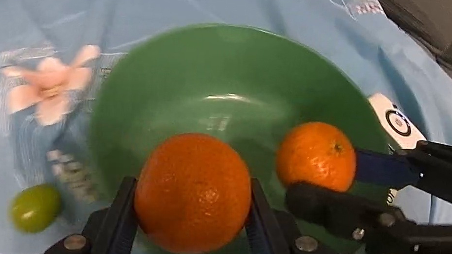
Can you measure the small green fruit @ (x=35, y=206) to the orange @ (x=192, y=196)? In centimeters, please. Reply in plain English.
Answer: The small green fruit @ (x=35, y=206) and the orange @ (x=192, y=196) sit about 15.1 cm from each other.
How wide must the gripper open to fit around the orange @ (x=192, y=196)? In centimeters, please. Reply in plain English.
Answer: A grasp on the orange @ (x=192, y=196) requires a jaw opening of about 3.8 cm.
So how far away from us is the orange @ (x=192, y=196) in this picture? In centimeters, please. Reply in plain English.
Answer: Relative to the camera, the orange @ (x=192, y=196) sits at a depth of 8.7 cm.
